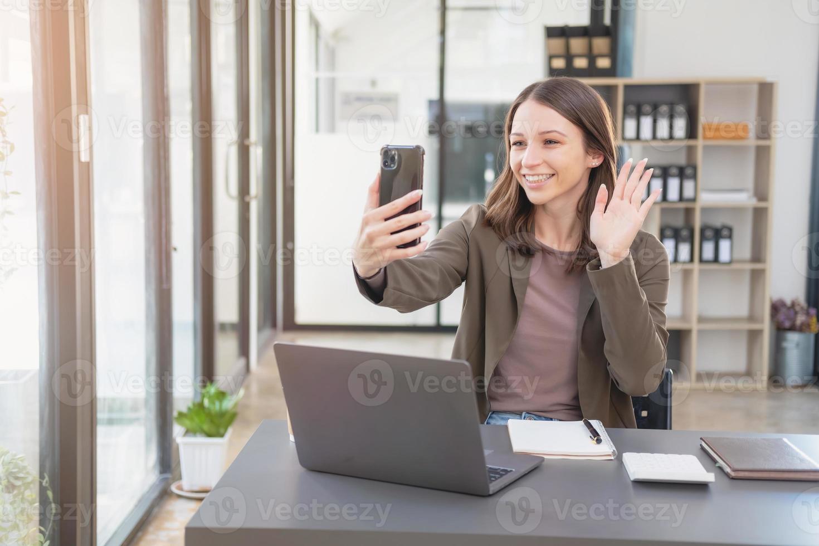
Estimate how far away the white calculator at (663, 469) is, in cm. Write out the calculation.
Edge pixels: (625, 470), (714, 473)
Real size parallel to the image plane ~ 12.6 cm
Size in pixels = sqrt((714 - 625)**2 + (473 - 470)**2) = 89 px
Focal length ~ 800 px
Distance = focal length * real size / size in pixels = 800 * 12.6 / 89 = 113.3 cm
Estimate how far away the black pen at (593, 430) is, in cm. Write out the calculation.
Edge pixels: (584, 418), (600, 444)
Real size parallel to the image plane ~ 4.8 cm
Size in pixels = sqrt((600 - 584)**2 + (444 - 418)**2) = 31 px
Distance = focal length * real size / size in pixels = 800 * 4.8 / 31 = 123.9 cm
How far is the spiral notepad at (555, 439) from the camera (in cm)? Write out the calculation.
Edge pixels: (509, 439), (611, 440)
Real size parallel to the image plane ~ 16.2 cm
Size in pixels = sqrt((611 - 509)**2 + (440 - 439)**2) = 102 px
Distance = focal length * real size / size in pixels = 800 * 16.2 / 102 = 127.1 cm
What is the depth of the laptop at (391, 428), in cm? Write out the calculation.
Edge pixels: (289, 421), (542, 458)
Real size parallel to the image plane ~ 34.0 cm
Size in pixels = sqrt((542 - 289)**2 + (458 - 421)**2) = 256 px
Distance = focal length * real size / size in pixels = 800 * 34.0 / 256 = 106.2 cm
